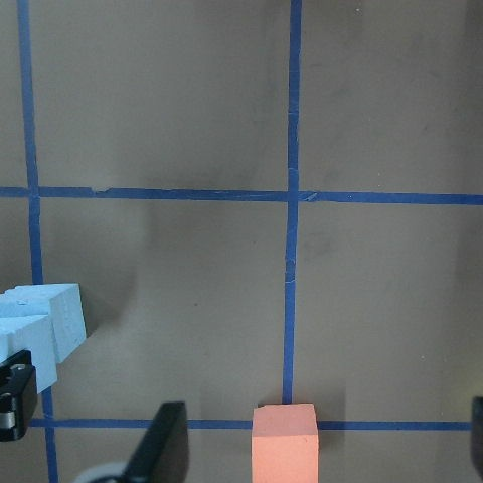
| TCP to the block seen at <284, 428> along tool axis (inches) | 10.5 |
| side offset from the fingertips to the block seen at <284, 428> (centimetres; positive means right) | -2.0 |
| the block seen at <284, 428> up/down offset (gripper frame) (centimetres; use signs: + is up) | -14.9 |
